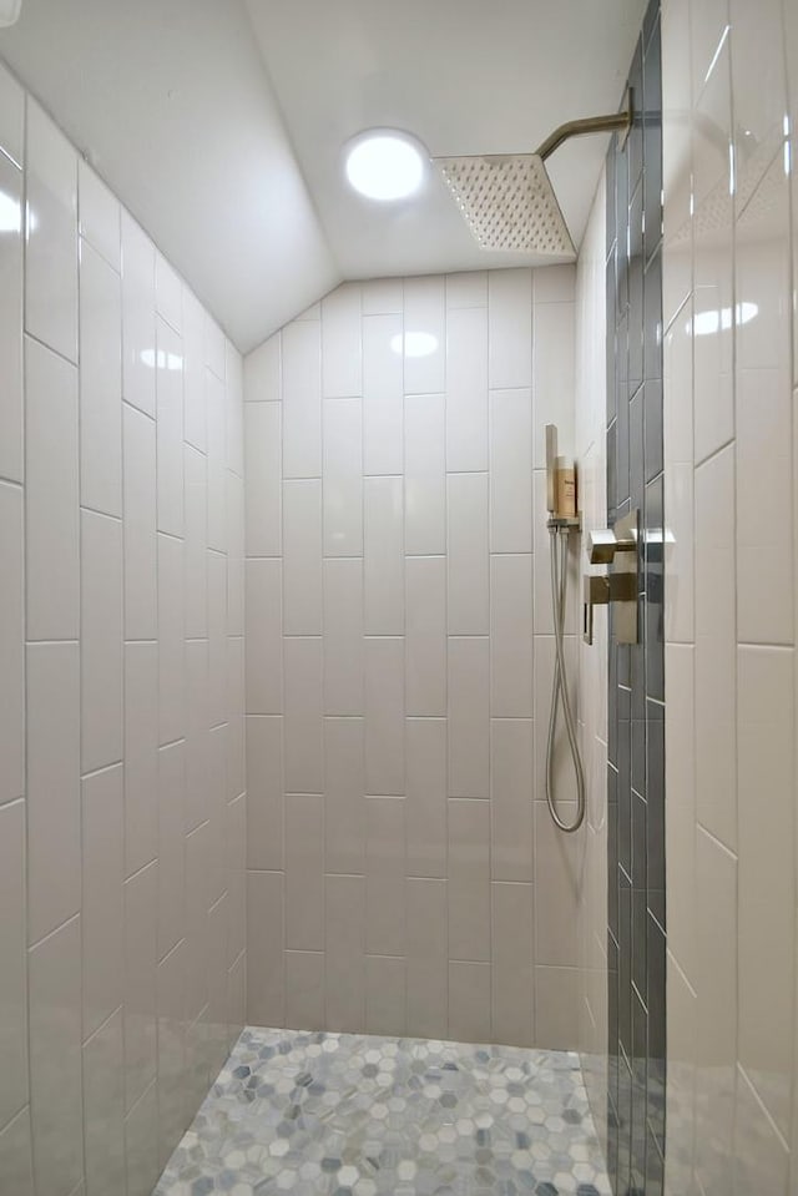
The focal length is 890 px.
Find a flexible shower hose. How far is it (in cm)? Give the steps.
Position in the image: (561, 686)
Edges: (554, 526), (569, 833)
Span in pixels = sqrt((569 - 554)^2 + (833 - 526)^2) = 307 px
True span: about 66.0 cm
Depth = focal length * true span / span in pixels = 890 * 66.0 / 307 = 191.3 cm
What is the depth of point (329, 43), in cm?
132.9
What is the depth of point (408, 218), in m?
1.77
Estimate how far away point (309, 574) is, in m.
2.05
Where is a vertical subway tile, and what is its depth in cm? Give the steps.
Position in the image: (717, 645)
Edges: (717, 454), (717, 836)
Span in pixels = 836 - 454 = 382 px
True span: about 42.3 cm
Depth = focal length * true span / span in pixels = 890 * 42.3 / 382 = 98.6 cm
